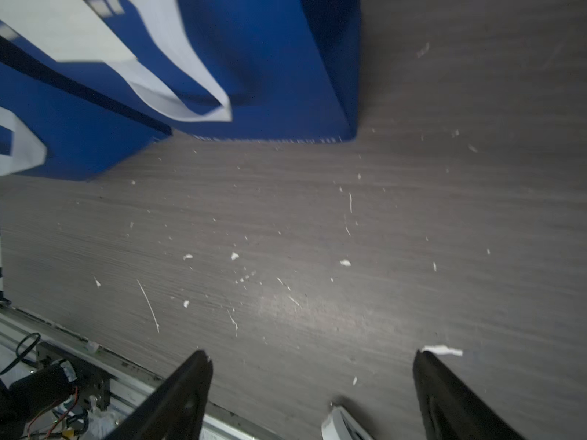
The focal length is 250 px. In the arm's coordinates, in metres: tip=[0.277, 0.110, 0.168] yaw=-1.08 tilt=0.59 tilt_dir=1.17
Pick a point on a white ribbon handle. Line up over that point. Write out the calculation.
White ribbon handle: at (27, 153)
Going straight down, the gripper lands at: (381, 276)
Error right in the picture ~ -0.350 m
Error up in the picture ~ 0.112 m
Picture right, in the arm's axes = (cos(yaw), sin(yaw)) = (cos(-1.08), sin(-1.08)) = (0.471, -0.882)
Picture up, in the arm's axes = (-sin(yaw), cos(yaw)) = (0.882, 0.471)
Move = error right * picture right + error up * picture up = -0.350 * (0.471, -0.882) + 0.112 * (0.882, 0.471) = (-0.066, 0.361) m
Target = tip + move = (0.277, 0.110) + (-0.066, 0.361) = (0.211, 0.471) m
Length of the move = sqrt((-0.066)**2 + 0.361**2) = 0.367 m
Lined up already (within 0.02 m)? 0.367 >= 0.02, so no
